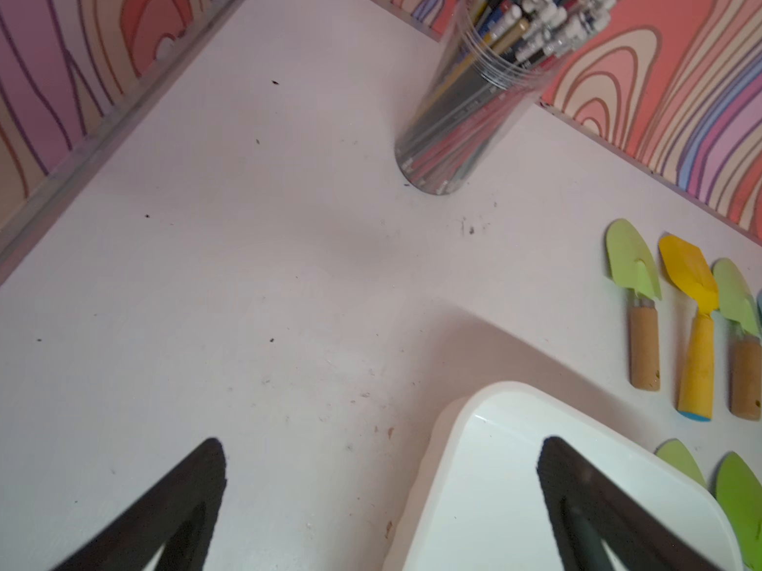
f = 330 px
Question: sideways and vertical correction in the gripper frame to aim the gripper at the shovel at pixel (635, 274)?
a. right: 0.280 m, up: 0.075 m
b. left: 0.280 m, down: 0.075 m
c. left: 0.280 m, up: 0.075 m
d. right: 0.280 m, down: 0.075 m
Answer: d

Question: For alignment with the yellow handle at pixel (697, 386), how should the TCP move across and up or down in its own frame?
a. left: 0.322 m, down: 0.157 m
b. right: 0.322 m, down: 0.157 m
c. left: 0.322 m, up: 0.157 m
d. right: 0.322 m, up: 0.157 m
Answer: b

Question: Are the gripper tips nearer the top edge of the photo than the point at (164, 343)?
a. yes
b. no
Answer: b

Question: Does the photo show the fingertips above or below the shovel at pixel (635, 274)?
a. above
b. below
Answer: b

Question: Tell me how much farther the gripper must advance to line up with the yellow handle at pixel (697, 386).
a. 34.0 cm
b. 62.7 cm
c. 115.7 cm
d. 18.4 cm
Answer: d

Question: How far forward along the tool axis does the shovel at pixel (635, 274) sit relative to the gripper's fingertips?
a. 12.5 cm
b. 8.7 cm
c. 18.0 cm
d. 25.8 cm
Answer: d

